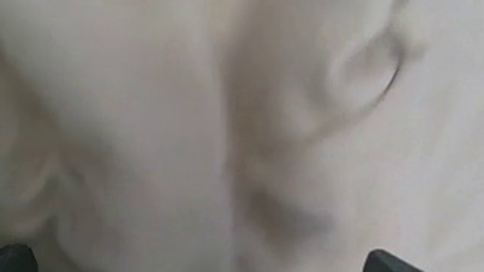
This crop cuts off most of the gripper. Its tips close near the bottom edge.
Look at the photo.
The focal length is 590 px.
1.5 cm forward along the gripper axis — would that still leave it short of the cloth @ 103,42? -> Yes
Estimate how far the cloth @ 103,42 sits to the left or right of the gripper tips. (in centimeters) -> 2.0 cm left
